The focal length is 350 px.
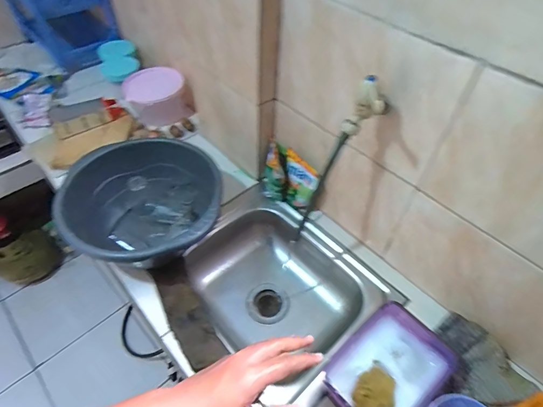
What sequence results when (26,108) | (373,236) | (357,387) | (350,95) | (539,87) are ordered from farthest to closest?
(26,108), (373,236), (350,95), (357,387), (539,87)

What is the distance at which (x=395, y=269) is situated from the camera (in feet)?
2.722

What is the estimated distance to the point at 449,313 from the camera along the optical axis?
2.357ft

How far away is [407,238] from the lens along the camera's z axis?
759mm

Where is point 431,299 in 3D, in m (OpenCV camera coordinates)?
(0.346, 0.207, 0.747)

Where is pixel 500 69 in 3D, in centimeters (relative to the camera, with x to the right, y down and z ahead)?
(30.5, -17.9, 46.1)

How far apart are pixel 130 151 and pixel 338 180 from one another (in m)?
0.526

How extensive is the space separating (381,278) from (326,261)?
0.151m

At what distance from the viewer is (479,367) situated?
0.656 metres

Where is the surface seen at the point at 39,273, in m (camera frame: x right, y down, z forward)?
(-1.086, 0.329, 1.622)

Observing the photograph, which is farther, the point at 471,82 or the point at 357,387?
the point at 357,387

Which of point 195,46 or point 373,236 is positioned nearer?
point 373,236

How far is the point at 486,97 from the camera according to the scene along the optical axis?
1.606 feet

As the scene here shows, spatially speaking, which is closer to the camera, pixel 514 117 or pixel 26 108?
pixel 514 117

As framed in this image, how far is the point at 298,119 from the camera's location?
817 mm

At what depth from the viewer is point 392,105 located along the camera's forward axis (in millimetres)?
610

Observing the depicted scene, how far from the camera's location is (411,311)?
76.0cm

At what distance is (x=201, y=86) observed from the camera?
3.559ft

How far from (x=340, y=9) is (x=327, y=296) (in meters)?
0.662

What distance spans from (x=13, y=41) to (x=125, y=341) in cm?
140.5

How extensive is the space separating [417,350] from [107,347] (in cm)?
136.5

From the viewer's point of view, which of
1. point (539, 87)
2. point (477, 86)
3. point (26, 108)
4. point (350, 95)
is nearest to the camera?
point (539, 87)

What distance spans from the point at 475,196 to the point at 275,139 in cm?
50.6
